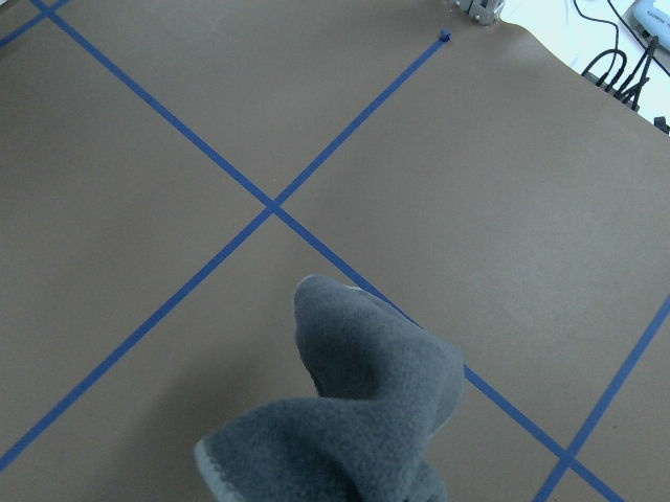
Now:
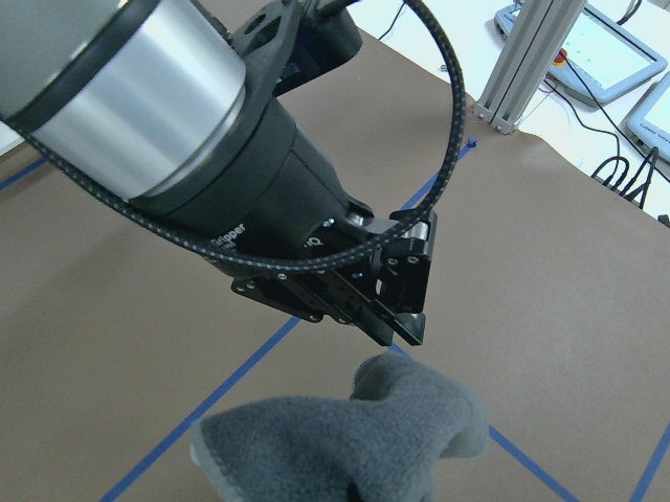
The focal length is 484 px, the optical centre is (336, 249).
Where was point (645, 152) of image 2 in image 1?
[647, 43]
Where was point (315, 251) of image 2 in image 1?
moved
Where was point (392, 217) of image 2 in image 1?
moved
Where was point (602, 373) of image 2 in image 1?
[570, 292]
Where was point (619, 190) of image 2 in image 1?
[614, 90]
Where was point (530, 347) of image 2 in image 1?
[493, 265]
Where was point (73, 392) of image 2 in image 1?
[4, 319]
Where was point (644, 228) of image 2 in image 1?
[635, 132]
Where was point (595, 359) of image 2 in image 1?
[563, 276]
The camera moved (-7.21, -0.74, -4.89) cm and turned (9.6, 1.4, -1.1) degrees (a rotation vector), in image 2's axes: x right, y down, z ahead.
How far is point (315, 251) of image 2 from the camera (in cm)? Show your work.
Same point in image 1: it moved, so can't triangulate
Depth: about 22.6 cm
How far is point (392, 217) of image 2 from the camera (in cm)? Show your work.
Same point in image 1: it moved, so can't triangulate
Depth: about 26.1 cm
